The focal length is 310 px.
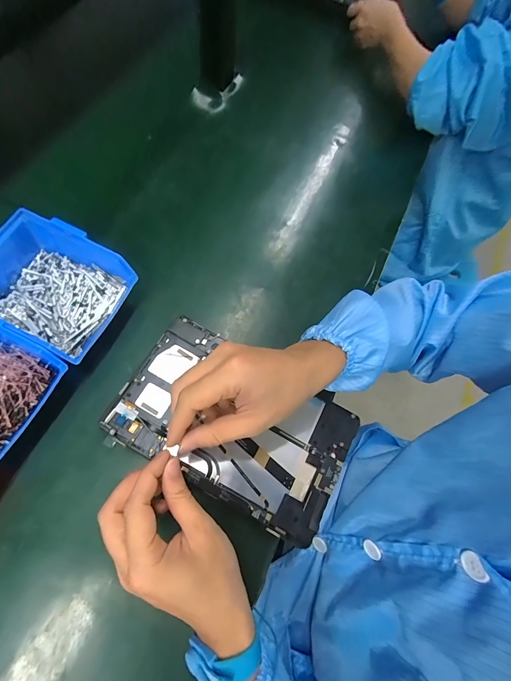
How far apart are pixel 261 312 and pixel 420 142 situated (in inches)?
18.28

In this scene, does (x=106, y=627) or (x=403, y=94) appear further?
(x=403, y=94)

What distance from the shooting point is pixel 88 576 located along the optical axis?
0.265 m

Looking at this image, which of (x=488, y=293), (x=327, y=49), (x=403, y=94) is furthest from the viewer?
(x=327, y=49)

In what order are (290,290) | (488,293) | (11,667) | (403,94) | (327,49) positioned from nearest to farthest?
(11,667) → (488,293) → (290,290) → (403,94) → (327,49)

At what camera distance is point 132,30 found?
1.914 feet

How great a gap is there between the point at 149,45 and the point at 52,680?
0.850 m

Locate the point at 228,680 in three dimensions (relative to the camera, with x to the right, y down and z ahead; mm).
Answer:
(-19, 236, 190)

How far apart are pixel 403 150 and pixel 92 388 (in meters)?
0.660

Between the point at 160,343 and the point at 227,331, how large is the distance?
86 mm

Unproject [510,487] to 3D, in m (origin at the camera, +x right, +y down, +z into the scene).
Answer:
(0.192, 0.114, 0.236)

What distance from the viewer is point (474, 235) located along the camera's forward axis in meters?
0.746

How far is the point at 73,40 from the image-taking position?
2.089 ft

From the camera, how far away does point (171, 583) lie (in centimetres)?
18.9

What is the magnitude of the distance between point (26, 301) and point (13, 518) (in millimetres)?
223

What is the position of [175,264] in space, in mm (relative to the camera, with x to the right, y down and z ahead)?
(-158, -140, 624)

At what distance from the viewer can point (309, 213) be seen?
19.59 inches

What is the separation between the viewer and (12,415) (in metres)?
0.274

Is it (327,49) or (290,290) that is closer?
(290,290)

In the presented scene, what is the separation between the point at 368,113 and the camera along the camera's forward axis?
25.17 inches

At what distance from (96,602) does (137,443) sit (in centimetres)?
14.7

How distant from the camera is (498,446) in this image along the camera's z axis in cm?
25.9

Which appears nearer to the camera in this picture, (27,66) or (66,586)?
(66,586)
